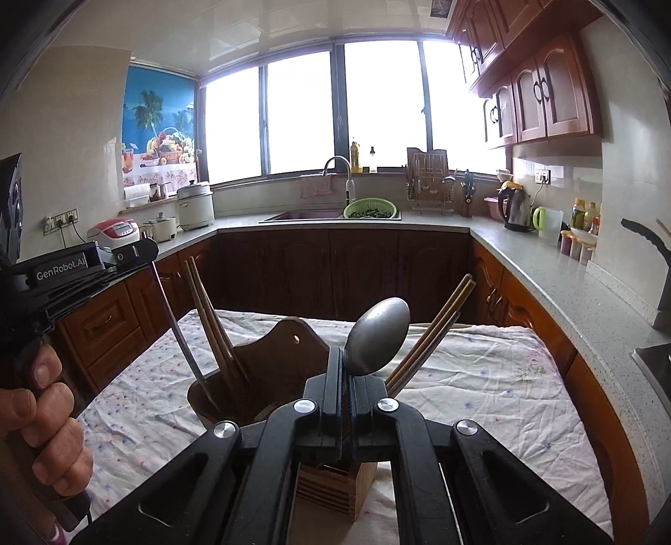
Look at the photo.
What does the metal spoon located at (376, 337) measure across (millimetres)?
From the image, the width of the metal spoon located at (376, 337) is estimated at 21 millimetres.
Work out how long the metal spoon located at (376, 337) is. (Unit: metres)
The longest side of the metal spoon located at (376, 337) is approximately 0.038 metres.
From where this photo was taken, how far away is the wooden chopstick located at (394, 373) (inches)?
Along the camera's viewing axis, the wooden chopstick located at (394, 373) is 6.1 inches out.
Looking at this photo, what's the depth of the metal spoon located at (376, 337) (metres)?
Relative to the camera, the metal spoon located at (376, 337) sits at a depth of 0.099 metres.
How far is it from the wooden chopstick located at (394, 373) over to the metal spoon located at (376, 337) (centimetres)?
As the crow flies, the wooden chopstick located at (394, 373) to the metal spoon located at (376, 337) is 6.9 centimetres.
